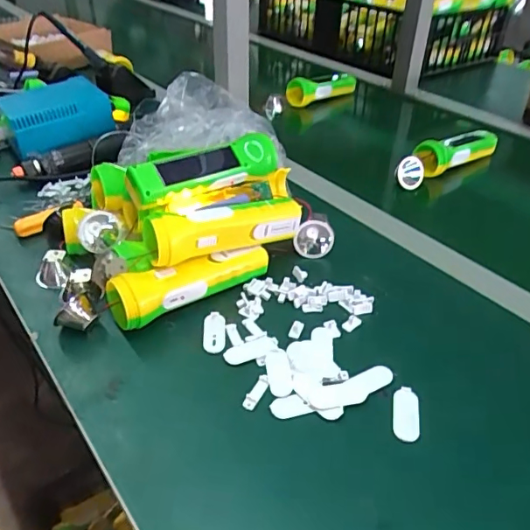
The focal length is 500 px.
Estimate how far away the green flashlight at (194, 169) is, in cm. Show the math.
Endpoints: (132, 185), (277, 149)
Actual span ≈ 15.7 cm
Span in the image = sqrt((277 - 132)^2 + (185 - 149)^2) = 149 px
Depth = focal length * actual span / span in the image = 500 * 15.7 / 149 = 52.7 cm
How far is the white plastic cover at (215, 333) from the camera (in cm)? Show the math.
Endpoints: (214, 311), (214, 354)
Actual span ≈ 4.0 cm
Span in the image = 354 - 311 = 43 px
Depth = focal length * actual span / span in the image = 500 * 4.0 / 43 = 46.5 cm
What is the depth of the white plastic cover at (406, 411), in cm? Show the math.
Endpoints: (406, 386), (406, 442)
Actual span ≈ 4.5 cm
Span in the image = 442 - 386 = 56 px
Depth = focal length * actual span / span in the image = 500 * 4.5 / 56 = 40.2 cm
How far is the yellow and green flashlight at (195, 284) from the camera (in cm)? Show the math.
Endpoints: (106, 302), (268, 266)
Actual span ≈ 16.4 cm
Span in the image = sqrt((268 - 106)^2 + (302 - 266)^2) = 166 px
Depth = focal length * actual span / span in the image = 500 * 16.4 / 166 = 49.4 cm
